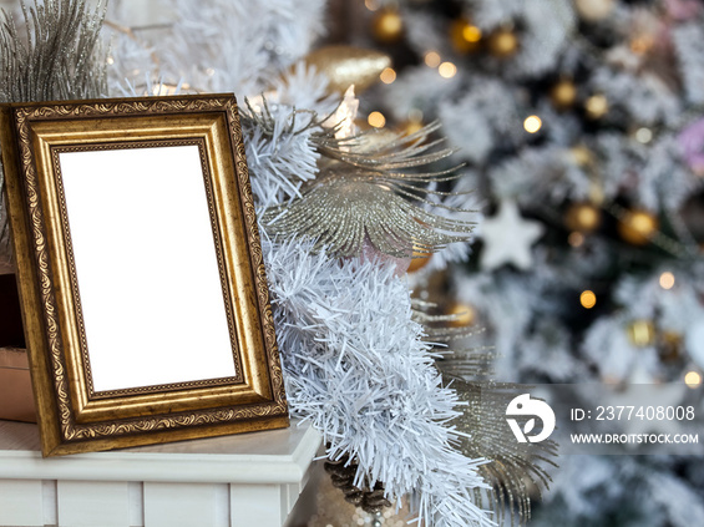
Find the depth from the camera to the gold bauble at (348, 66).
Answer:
51.9 inches from the camera.
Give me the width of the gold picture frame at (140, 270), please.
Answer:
Roughly 6.6 inches.
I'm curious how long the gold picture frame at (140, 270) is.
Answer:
It measures roughly 9.3 inches.
